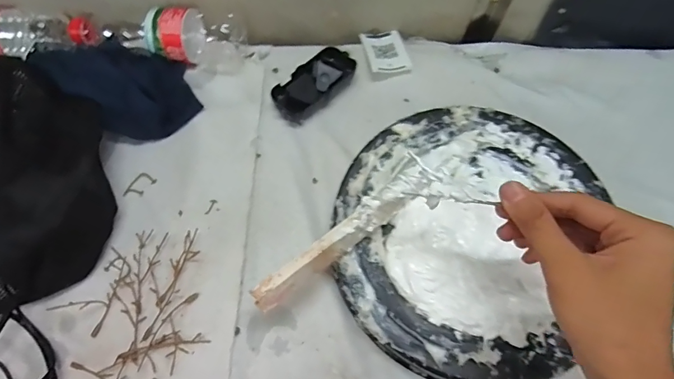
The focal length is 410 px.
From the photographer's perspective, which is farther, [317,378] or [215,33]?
[215,33]

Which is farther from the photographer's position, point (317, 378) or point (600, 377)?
point (317, 378)

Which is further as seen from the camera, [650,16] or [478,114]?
[650,16]

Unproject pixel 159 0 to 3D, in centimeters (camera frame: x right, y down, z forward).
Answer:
(-21.9, -23.4, 51.0)

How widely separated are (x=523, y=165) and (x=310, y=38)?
316 millimetres

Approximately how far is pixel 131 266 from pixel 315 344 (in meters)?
0.207

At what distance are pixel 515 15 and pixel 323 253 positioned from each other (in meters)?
0.395

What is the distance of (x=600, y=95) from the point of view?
53.1cm

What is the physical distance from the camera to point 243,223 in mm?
450

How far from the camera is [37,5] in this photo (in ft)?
1.719

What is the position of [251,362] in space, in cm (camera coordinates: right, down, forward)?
(-8.2, 16.7, 39.6)

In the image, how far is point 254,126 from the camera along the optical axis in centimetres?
49.6

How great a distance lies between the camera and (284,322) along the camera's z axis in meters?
0.411

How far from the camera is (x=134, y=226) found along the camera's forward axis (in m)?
0.447

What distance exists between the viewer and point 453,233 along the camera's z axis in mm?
395

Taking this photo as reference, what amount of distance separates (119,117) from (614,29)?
0.639 metres

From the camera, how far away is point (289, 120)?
0.495 metres

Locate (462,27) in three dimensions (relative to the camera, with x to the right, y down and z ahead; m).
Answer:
(0.166, -0.215, 0.544)

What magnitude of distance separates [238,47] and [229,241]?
252mm

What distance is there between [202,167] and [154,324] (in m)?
0.174

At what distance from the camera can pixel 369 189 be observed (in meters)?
0.417

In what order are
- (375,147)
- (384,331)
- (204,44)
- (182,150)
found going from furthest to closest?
(204,44), (182,150), (375,147), (384,331)

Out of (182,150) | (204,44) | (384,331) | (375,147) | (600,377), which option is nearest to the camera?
(600,377)
